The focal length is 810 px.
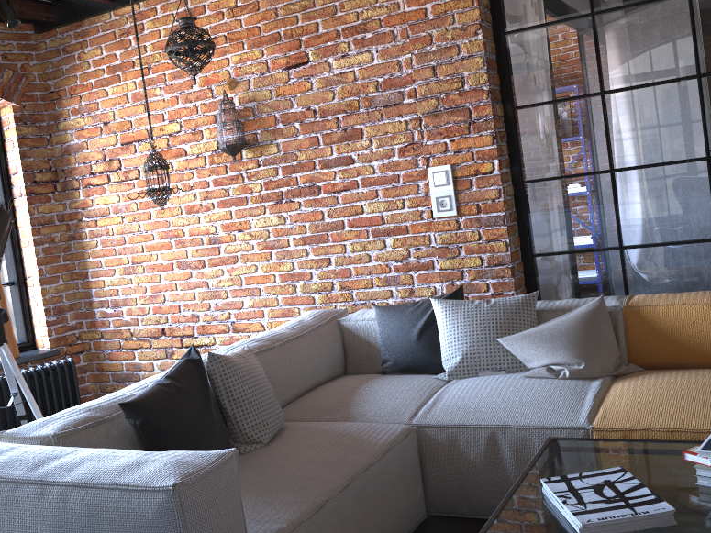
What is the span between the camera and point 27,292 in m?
5.32

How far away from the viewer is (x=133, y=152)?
4975 millimetres

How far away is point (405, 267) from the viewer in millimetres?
4281

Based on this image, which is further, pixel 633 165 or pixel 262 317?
pixel 262 317

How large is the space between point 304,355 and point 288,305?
925 millimetres

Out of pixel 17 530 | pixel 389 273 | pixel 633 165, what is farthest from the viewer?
pixel 389 273

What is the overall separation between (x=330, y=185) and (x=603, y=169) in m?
1.40

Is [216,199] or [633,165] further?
[216,199]

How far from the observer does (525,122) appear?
13.5 feet

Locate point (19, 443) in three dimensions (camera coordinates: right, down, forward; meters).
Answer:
(-1.06, 0.56, 2.54)

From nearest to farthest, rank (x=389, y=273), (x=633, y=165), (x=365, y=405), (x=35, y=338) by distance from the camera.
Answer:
(x=365, y=405)
(x=633, y=165)
(x=389, y=273)
(x=35, y=338)

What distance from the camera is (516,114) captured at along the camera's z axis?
13.5ft

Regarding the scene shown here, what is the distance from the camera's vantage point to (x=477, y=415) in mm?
3069

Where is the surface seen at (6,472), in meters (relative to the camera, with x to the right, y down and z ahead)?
(-0.94, 0.56, 2.18)

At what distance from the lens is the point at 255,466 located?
107 inches

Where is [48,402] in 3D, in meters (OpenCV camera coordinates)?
(-1.89, 0.83, 4.94)

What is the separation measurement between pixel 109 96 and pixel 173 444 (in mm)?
3017

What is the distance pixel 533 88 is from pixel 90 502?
2962 millimetres

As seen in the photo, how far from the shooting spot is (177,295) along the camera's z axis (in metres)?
4.98

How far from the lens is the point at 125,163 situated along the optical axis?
501cm

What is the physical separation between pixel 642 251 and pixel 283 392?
184 cm

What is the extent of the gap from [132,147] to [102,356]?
1411 millimetres

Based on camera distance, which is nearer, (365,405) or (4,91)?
(365,405)
